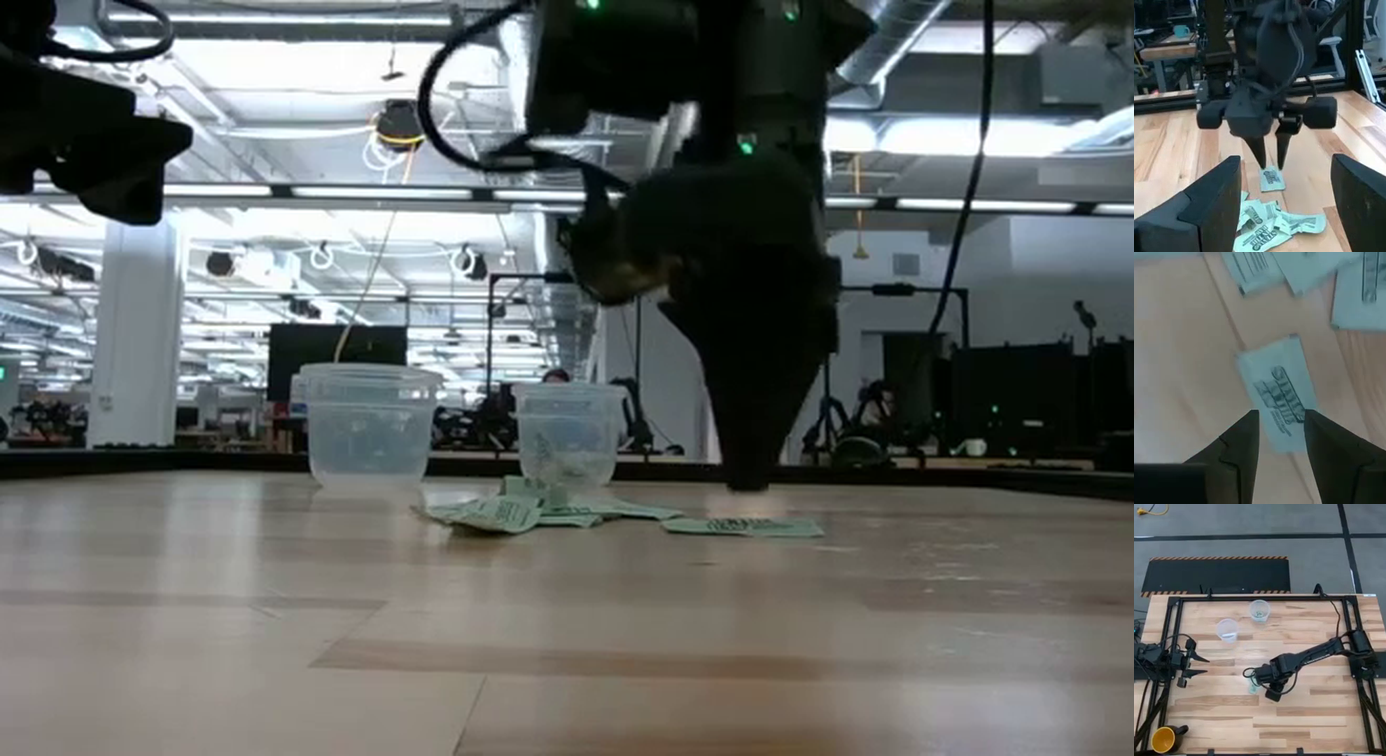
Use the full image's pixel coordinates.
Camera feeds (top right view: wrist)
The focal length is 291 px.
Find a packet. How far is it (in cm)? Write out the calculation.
Pixel: (1273, 180)
Opposite edges: (1260, 179), (1282, 177)
Span in the image = √((1282 − 1260)² + (179 − 177)²) = 22 px
True span ≈ 3.3 cm
Distance from the camera = focal length × true span / span in the image = 291 × 3.3 / 22 = 43.6 cm
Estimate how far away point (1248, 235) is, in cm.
32.3
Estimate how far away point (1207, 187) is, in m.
0.08
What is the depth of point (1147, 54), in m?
1.75
